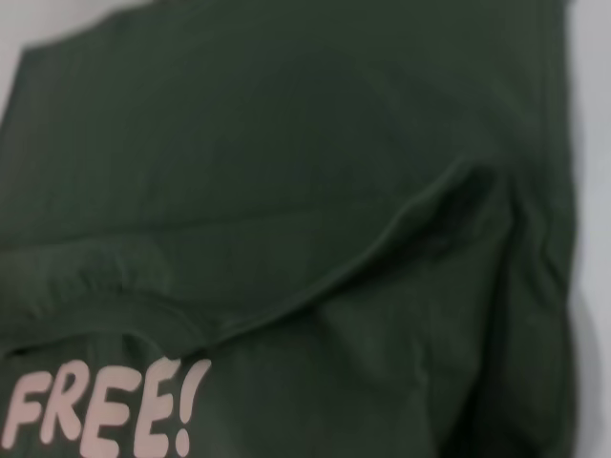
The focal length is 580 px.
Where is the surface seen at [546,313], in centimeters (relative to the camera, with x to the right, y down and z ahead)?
(9.8, 3.5, 24.3)

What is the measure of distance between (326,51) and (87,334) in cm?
24.2

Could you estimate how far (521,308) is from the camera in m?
0.249

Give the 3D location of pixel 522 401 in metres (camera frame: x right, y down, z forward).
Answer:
(0.085, 0.069, 0.234)

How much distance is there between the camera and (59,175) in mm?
480

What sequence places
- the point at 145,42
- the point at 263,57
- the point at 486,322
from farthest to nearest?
the point at 145,42 > the point at 263,57 > the point at 486,322

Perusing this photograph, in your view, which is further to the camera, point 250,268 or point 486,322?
point 250,268

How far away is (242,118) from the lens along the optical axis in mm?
395

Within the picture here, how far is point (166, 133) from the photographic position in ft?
1.414

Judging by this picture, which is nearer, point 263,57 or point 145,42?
point 263,57

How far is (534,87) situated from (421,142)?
0.061m

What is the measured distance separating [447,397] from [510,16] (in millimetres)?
208

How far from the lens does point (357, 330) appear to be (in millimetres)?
277

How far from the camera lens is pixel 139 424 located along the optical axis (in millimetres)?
321

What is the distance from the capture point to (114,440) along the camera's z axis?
0.327 meters

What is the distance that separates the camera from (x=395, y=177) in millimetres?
311

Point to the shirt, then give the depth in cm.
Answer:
(286, 191), 34.6 cm

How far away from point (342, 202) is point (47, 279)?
236mm
